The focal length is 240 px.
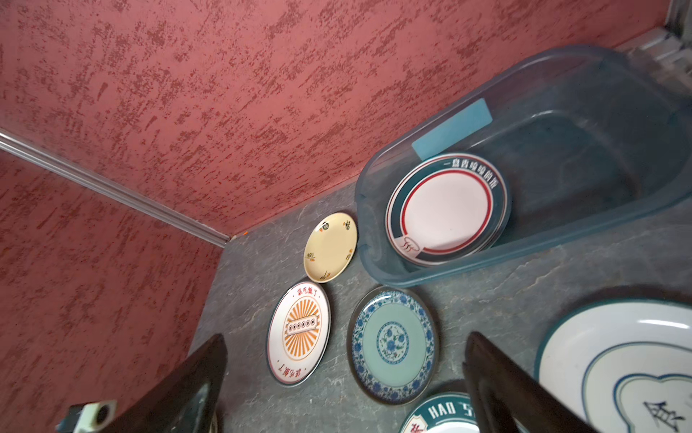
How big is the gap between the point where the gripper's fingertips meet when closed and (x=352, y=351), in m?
0.340

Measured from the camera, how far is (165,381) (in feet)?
0.236

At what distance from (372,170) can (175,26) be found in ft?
1.274

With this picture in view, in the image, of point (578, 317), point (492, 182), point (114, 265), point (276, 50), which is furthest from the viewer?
point (114, 265)

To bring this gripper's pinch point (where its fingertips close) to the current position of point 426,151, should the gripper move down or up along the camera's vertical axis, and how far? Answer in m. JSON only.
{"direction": "up", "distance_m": 0.151}

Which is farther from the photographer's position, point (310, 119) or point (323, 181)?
point (323, 181)

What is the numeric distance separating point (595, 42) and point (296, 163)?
0.581m

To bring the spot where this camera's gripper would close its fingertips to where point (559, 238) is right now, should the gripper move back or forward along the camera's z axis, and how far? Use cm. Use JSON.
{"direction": "forward", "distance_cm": 13.7}

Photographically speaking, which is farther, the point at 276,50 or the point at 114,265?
the point at 114,265

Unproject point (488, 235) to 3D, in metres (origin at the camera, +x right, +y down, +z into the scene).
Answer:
(0.199, 0.032, 0.328)

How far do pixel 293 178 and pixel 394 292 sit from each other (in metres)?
0.405

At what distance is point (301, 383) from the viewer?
1.376 feet

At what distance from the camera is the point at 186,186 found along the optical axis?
2.408ft

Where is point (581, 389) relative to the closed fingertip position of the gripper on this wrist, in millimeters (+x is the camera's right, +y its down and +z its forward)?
(232, 110, 138)

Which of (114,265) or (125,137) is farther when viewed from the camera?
(114,265)

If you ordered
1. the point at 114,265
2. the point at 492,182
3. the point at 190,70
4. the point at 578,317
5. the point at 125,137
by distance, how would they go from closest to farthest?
the point at 578,317, the point at 492,182, the point at 190,70, the point at 125,137, the point at 114,265

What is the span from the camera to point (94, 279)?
2.200 feet

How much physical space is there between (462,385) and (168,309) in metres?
0.863

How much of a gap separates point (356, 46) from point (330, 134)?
17.6cm

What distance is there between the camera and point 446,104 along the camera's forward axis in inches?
18.39

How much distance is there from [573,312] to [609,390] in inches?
2.49

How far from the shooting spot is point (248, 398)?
1.656 feet

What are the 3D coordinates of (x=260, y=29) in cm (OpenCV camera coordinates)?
(-12.7, -26.7, 38.1)

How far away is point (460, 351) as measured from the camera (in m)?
0.311

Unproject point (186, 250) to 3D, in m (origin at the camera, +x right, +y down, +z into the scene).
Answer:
(-0.559, 0.134, 0.875)

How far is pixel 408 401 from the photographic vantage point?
12.11 inches

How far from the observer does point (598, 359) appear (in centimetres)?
23.4
